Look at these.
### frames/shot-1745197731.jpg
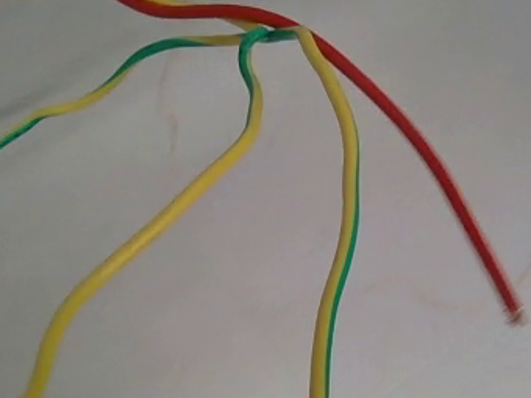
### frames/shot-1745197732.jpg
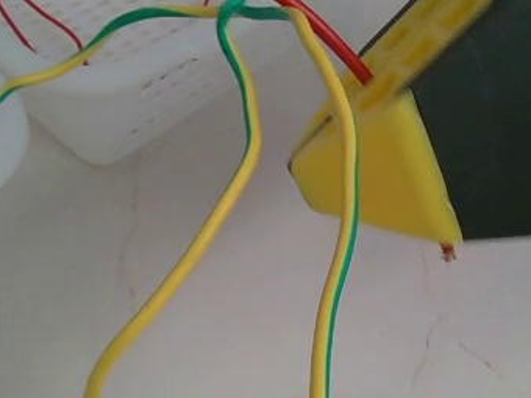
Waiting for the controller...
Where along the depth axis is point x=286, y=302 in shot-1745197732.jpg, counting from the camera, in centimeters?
about 31.8 cm
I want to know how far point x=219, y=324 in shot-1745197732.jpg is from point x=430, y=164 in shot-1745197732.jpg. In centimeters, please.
about 20.4 cm
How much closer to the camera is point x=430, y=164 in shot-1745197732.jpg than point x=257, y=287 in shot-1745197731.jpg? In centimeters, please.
9.7 cm
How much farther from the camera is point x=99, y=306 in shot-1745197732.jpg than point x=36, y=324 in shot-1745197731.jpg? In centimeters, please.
10.0 cm
